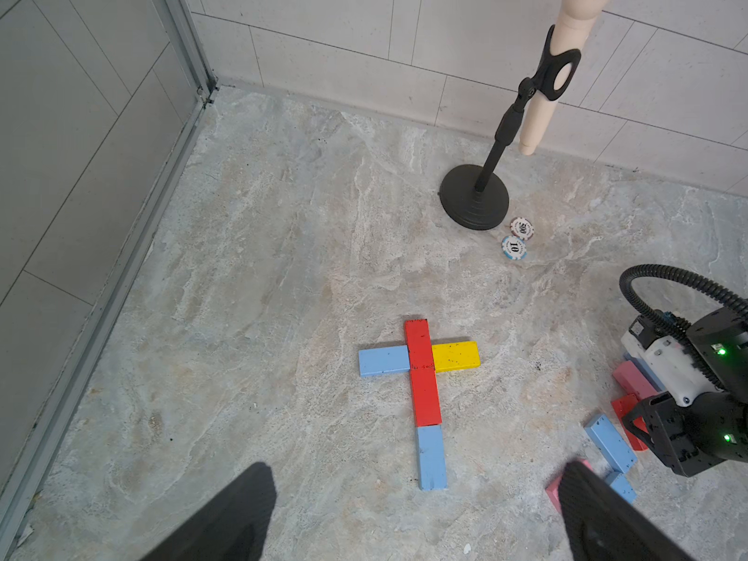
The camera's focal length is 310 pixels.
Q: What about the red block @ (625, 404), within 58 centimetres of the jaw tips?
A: yes
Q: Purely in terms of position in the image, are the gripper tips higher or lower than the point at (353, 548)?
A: higher
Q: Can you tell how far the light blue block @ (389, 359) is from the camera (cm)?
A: about 36.9 centimetres
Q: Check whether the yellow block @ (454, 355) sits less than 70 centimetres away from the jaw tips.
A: yes
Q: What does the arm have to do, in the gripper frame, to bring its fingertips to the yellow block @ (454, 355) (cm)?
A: 4.4 centimetres to the right; 14.9 centimetres down; 24.8 centimetres forward
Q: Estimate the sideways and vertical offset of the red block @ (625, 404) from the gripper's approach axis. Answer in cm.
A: 26.9 centimetres to the right; 21.4 centimetres down
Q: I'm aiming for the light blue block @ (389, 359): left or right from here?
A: left
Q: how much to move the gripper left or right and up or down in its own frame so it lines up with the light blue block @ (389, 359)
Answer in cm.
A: 3.4 centimetres to the left; 14.3 centimetres down
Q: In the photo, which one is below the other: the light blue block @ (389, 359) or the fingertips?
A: the fingertips
